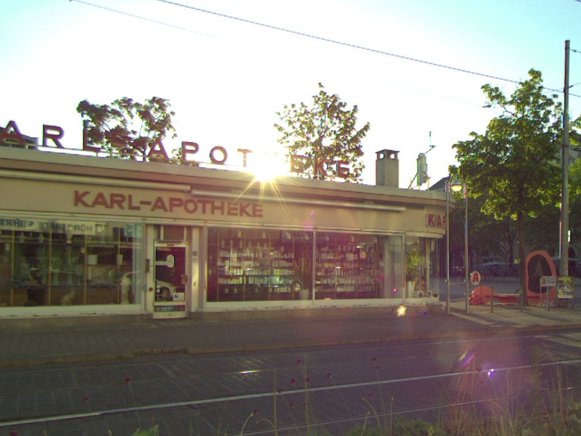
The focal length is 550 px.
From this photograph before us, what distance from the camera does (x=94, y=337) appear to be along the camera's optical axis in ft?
37.6

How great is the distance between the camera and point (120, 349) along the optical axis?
9475 millimetres

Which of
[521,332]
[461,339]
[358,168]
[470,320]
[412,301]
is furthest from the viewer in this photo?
[358,168]

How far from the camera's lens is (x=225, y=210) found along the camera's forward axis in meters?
15.9

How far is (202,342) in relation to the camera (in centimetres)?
1006

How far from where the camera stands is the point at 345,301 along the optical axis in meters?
17.2

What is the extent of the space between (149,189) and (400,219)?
804cm

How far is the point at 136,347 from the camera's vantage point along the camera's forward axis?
974 cm

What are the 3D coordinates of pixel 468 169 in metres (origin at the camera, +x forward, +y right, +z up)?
(22.42, 7.50, 1.98)

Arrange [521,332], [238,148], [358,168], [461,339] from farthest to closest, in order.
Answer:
[358,168]
[238,148]
[521,332]
[461,339]

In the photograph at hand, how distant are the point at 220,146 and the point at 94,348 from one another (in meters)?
7.74

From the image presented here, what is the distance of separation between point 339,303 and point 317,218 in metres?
2.68

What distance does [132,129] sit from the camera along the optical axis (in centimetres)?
3215

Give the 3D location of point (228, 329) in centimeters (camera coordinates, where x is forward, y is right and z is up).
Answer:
(1276, -140, -246)

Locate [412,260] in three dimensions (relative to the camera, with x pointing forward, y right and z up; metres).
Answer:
(19.16, 4.38, -1.47)

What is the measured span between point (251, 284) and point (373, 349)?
64.2ft

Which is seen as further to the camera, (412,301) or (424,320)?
(412,301)

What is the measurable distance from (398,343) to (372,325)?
3041mm

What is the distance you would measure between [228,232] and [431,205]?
22.8 meters

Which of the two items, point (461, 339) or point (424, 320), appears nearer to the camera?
point (461, 339)

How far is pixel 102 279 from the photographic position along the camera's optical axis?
1515cm

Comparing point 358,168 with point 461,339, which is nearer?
point 461,339

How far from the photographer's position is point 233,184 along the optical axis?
15.9 metres
